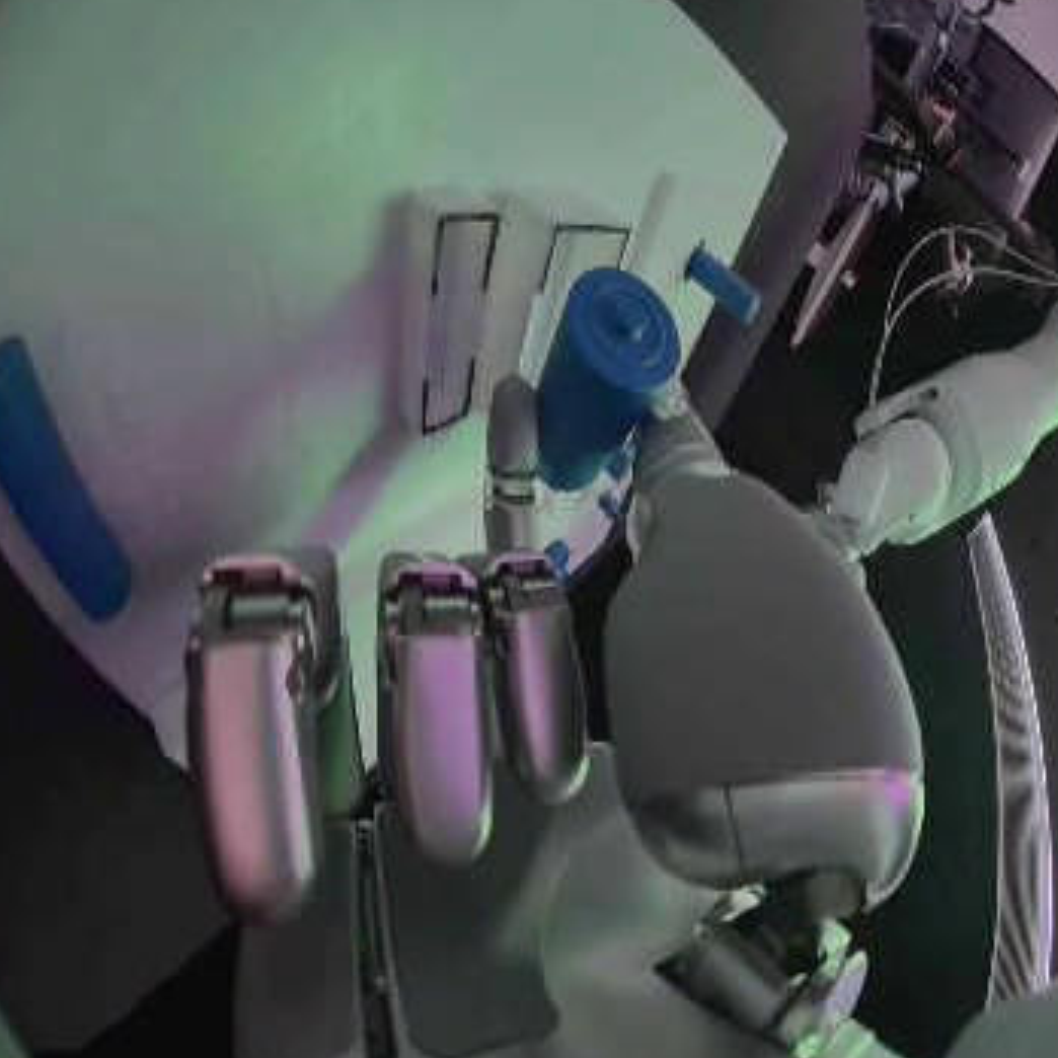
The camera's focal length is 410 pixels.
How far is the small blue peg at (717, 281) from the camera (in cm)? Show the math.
True size: about 4.4 cm
Edges: (690, 259), (758, 315)
Size in pixels = sqrt((758 - 690)^2 + (315 - 259)^2) = 88 px
Distance from the camera = focal length * true size / size in pixels = 410 * 4.4 / 88 = 20.5 cm
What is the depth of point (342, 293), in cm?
8.3
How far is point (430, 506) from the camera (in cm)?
16.1
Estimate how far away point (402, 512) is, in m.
0.149
